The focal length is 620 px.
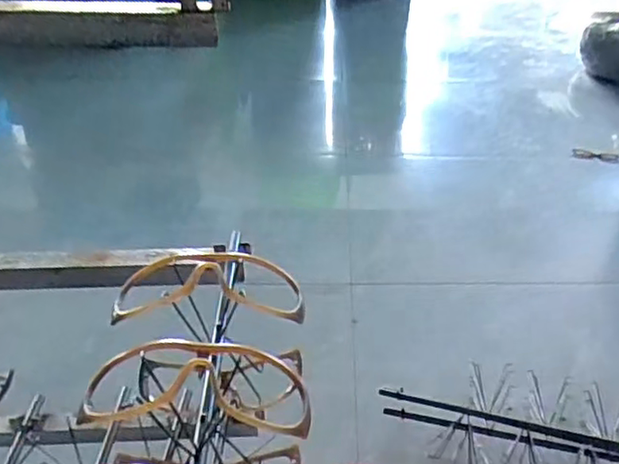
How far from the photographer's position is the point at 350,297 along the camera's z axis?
1.225 m

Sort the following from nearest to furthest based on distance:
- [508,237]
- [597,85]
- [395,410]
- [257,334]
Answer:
[395,410] → [257,334] → [508,237] → [597,85]

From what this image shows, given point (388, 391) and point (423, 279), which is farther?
point (423, 279)

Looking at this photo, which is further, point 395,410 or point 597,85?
point 597,85

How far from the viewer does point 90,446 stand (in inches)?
29.41

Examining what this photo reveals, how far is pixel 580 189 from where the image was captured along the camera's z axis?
1.560 metres

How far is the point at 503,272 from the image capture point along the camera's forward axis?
4.187ft

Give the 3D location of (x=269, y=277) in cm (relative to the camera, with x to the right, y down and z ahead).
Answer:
(-7.8, 9.1, 125.2)

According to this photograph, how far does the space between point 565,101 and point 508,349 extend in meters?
1.459

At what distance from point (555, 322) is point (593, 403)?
0.257m

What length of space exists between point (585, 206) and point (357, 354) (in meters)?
0.784

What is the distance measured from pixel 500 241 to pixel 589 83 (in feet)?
4.162

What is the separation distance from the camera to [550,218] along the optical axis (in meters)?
1.428

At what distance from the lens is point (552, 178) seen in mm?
1595

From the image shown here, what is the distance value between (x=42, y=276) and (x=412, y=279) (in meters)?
0.781

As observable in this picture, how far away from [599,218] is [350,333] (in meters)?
0.738

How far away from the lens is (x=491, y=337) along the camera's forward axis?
44.30 inches

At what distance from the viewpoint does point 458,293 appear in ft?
3.998

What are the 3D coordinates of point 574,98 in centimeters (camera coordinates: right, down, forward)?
(97.8, -49.5, 219.7)

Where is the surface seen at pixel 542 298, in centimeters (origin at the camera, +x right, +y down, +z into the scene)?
(47.2, 13.5, 121.7)

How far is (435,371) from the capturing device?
3.451 feet

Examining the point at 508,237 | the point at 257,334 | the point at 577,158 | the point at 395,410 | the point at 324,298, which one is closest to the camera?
the point at 395,410

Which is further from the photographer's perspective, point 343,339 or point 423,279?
point 423,279
